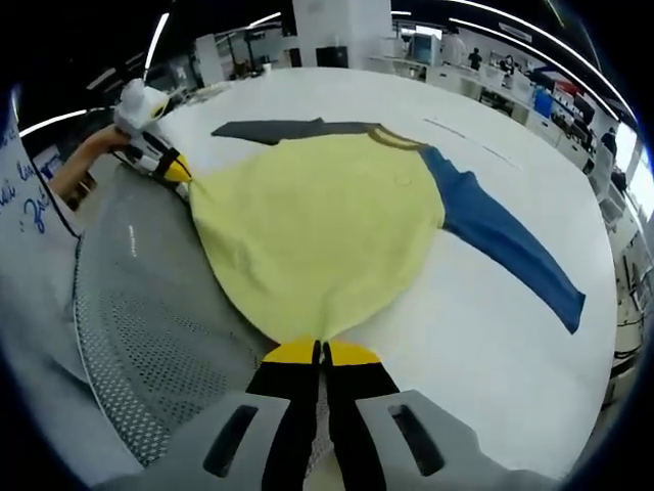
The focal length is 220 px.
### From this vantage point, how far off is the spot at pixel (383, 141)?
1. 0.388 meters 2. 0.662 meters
1

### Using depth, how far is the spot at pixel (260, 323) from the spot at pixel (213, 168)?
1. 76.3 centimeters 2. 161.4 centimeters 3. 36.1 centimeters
3

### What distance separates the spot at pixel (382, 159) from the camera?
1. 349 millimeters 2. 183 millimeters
1

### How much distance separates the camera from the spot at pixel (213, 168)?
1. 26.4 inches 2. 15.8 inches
2

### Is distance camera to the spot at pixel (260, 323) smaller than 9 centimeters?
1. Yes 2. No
2

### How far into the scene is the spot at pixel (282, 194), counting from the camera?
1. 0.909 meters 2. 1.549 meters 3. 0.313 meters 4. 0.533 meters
3

